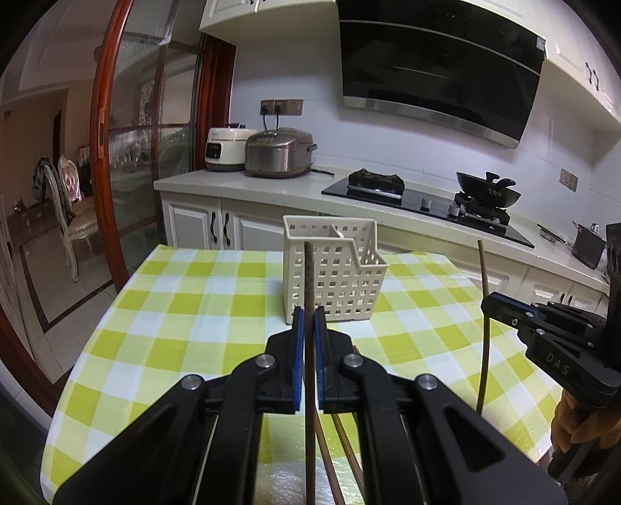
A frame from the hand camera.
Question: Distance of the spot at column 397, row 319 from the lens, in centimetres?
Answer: 38.6 cm

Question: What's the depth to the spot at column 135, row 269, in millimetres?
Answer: 1045 mm

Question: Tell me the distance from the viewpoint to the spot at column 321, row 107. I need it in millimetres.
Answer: 1086 mm

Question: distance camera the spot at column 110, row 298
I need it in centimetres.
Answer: 127.7 cm

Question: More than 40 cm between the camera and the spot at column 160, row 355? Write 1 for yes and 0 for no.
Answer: 0

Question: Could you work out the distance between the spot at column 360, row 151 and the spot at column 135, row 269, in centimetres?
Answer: 134.6 cm

